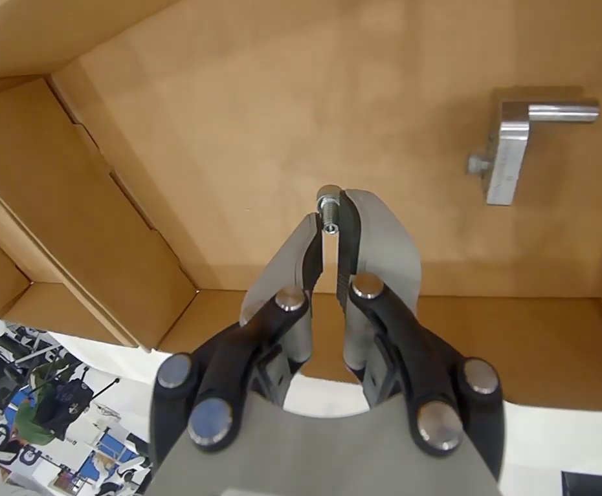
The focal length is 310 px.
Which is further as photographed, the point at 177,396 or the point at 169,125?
the point at 169,125

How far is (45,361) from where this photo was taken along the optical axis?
98.28 inches

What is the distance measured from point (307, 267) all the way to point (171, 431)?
0.190ft

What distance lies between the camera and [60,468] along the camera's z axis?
315.7cm

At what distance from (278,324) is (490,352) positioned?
14.0cm

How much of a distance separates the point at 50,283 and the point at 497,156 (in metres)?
0.528

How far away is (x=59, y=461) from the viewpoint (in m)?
3.101

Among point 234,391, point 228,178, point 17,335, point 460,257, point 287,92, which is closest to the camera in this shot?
point 234,391

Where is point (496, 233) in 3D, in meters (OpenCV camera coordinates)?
(0.105, -0.007, 0.157)

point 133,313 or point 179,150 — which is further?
point 133,313

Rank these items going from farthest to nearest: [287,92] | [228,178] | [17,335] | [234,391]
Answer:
[17,335] > [228,178] > [287,92] > [234,391]

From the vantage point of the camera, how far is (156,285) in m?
0.262

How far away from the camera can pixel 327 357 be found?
0.661 ft

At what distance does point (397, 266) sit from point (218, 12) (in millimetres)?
137

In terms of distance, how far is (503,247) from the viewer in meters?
0.161

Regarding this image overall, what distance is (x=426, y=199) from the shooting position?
6.23 inches

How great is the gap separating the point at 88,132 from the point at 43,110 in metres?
0.029

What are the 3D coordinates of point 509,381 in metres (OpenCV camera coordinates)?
(0.105, 0.067, 0.154)

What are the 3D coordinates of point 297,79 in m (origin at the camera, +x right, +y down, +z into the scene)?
(0.000, -0.080, 0.140)

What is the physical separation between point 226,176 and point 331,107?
3.25 inches

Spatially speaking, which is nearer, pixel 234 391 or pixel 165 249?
pixel 234 391

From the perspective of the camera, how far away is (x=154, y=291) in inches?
10.29

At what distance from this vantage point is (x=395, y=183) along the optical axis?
6.24 inches
